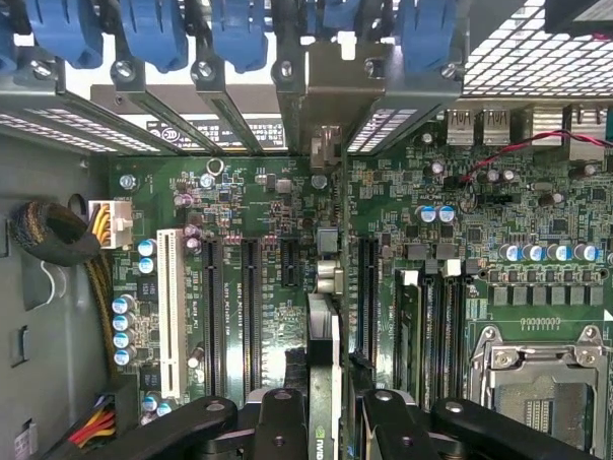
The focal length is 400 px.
- How far from the camera would you say the surface at (x=520, y=320) is? (Unit: centimetres) Tell me briefly.
- Looks like 21.3 centimetres.
- Figure out whether the surface at (x=205, y=349) or the blue clips @ (x=237, y=27) is nearer the camera. Tell me briefly.
- That would be the blue clips @ (x=237, y=27).
- In terms of distance from the camera, by what margin does the surface at (x=477, y=210) exceed the surface at (x=486, y=102)? (Unit: centimetres) Tell me briefly.
- Roughly 3.6 centimetres farther from the camera.
- Guess how far the CPU socket @ (x=542, y=388) is from the lens. (Unit: centimetres) Tell me briefly.
- Around 21.3 centimetres.
- How far off is the blue clips @ (x=237, y=27) from the CPU socket @ (x=542, y=388)? (Unit: centimetres) Tell me briefly.
- Estimated: 23.1 centimetres.
- How far is the surface at (x=16, y=109) from where the picture was taken? (Unit: centimetres) Tell me briefly.
- 11.4 centimetres, roughly.
- How far is the surface at (x=106, y=273) from where the picture was taken? (Unit: centimetres) Tell me briefly.
- That's 20.5 centimetres.
- does the surface at (x=418, y=9) sit further than 20 centimetres away from the lens
True or false?
- false
